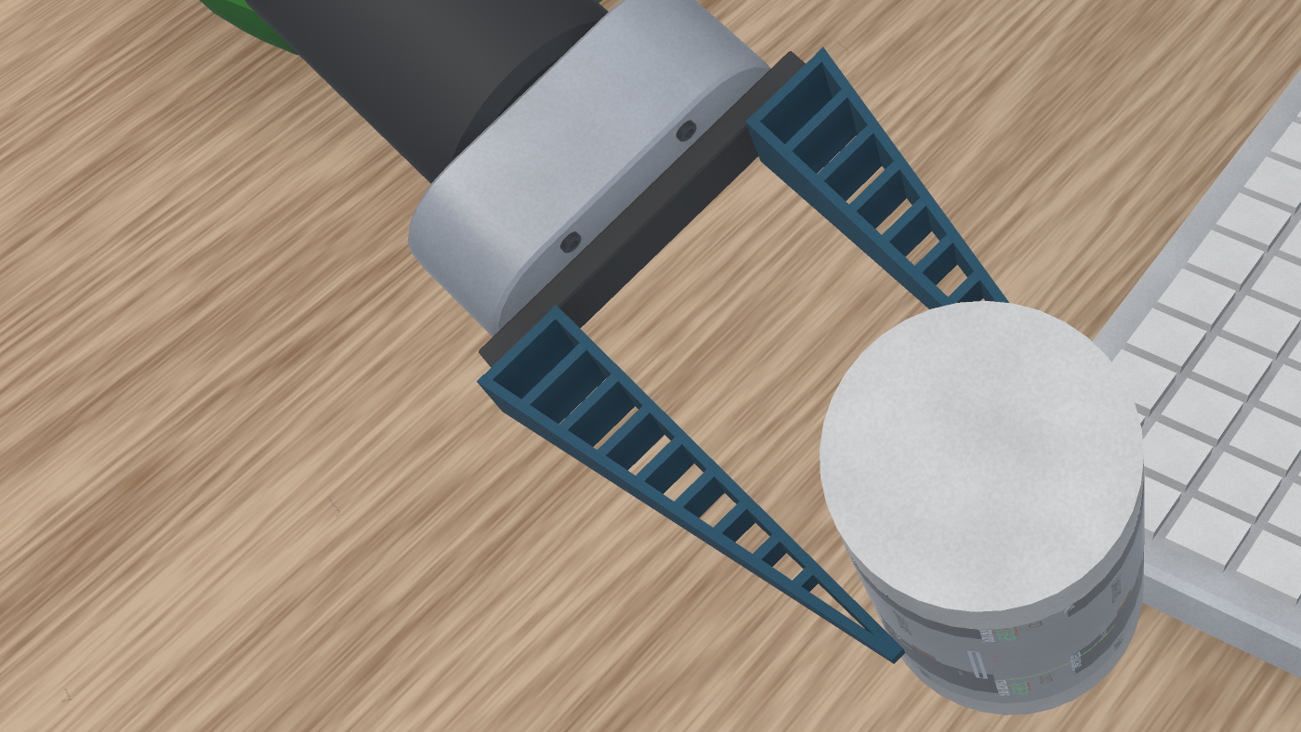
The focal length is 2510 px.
the bottle near <992, 502>-the spot at <152, 555> closer to camera: The bottle near <992, 502>.
farther of the spot at <719, 79> and the spot at <755, 542>: The spot at <755, 542>.
viewer distance to the spot at <296, 17>: 55.8cm.
extra camera distance the spot at <1250, 708> compared to the spot at <940, 437>: 16.5cm.
the spot at <440, 50> distance to camera: 53.6cm.
spatial distance the spot at <719, 79> to the bottle near <992, 502>: 13.3cm.
true distance the spot at <755, 542> to the spot at <296, 17>: 18.1cm.
real distance the spot at <152, 555> to the spot at <440, 50>: 17.1cm.
